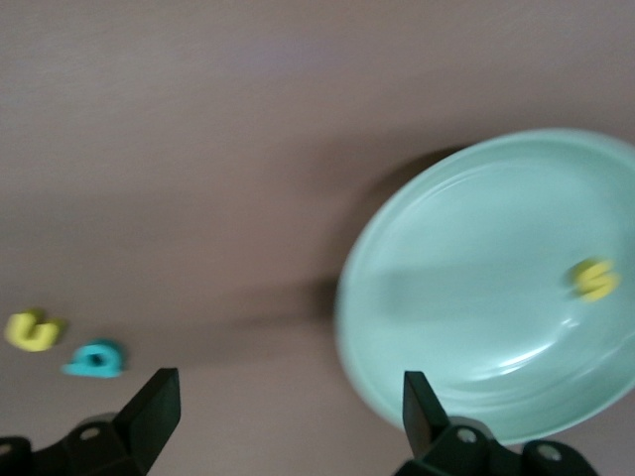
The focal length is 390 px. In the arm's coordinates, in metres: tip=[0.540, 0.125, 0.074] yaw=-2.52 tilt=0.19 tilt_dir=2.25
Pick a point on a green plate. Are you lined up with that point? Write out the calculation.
Green plate: pixel (495, 288)
Spot straight below the gripper: (299, 297)
Offset right in the image ~ 0.121 m
Offset up in the image ~ 0.006 m
Image right, in the arm's axes = (cos(yaw), sin(yaw)) = (cos(-2.52), sin(-2.52)) = (-0.813, -0.582)
Image up, in the arm's axes = (-sin(yaw), cos(yaw)) = (0.582, -0.813)
Move = offset right * image right + offset up * image up = 0.121 * (-0.813, -0.582) + 0.006 * (0.582, -0.813) = (-0.095, -0.075) m
Goal = tip + move = (0.540, 0.125) + (-0.095, -0.075) = (0.445, 0.050) m
Length of the move = sqrt((-0.095)**2 + (-0.075)**2) = 0.121 m
Lined up (within 0.02 m)? 0.121 >= 0.02, so no
